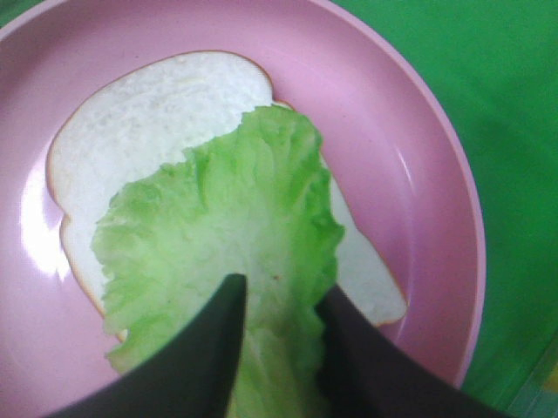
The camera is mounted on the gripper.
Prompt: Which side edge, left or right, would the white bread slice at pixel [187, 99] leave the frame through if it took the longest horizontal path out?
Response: right

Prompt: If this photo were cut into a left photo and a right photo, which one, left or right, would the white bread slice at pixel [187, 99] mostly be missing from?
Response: right

